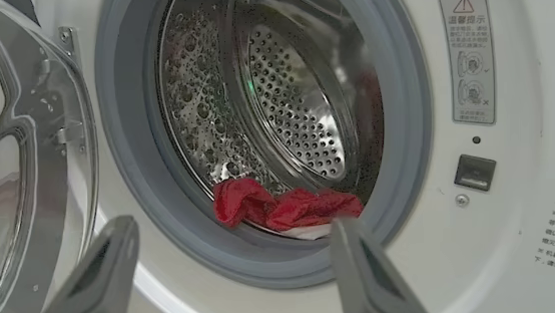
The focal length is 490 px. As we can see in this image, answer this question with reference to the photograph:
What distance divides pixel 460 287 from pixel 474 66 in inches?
5.88

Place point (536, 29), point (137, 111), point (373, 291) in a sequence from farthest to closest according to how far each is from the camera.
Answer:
point (137, 111) > point (536, 29) > point (373, 291)

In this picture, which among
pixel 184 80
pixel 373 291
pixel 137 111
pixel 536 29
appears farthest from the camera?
pixel 184 80

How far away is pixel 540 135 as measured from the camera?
30.1cm

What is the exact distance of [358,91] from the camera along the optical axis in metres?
0.73

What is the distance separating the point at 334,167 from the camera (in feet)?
2.51

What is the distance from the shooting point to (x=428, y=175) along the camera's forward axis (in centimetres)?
34.9

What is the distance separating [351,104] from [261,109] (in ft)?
0.47

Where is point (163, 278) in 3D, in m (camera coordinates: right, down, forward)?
(-0.124, 0.131, 0.512)

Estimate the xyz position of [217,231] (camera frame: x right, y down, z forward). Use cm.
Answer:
(-6.3, 7.6, 50.2)

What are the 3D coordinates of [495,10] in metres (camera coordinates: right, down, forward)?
(0.120, -0.080, 0.303)

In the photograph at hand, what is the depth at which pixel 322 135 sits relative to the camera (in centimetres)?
77.5

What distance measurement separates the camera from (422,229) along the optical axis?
359mm

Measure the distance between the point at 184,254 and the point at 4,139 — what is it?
22.8cm

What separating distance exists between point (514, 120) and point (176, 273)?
0.34 meters

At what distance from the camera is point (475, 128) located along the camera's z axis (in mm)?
327

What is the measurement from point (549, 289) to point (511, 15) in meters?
0.16

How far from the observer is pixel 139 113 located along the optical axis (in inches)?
20.15

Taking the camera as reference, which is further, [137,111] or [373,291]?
[137,111]

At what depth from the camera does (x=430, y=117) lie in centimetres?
34.1

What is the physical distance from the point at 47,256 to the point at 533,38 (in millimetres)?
342

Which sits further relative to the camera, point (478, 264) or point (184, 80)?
point (184, 80)

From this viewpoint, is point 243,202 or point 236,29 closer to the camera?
point 243,202
